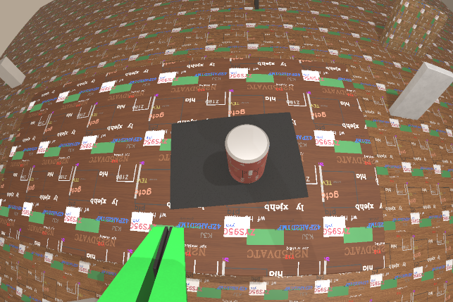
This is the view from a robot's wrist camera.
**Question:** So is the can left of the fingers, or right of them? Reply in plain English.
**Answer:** Relative to the end effector, the can falls on the right.

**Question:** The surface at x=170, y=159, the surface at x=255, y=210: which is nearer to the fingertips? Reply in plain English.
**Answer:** Of the surface at x=170, y=159 and the surface at x=255, y=210, the one with less distance to the fingertips is the surface at x=255, y=210.

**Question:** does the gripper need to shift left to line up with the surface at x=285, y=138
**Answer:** No.

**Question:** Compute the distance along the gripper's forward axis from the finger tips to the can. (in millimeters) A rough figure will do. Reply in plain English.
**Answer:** Projected onto the approach axis, the distance from the fingertips to the can comes to 247 millimeters.

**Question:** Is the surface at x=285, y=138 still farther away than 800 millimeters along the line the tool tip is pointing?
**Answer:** No.

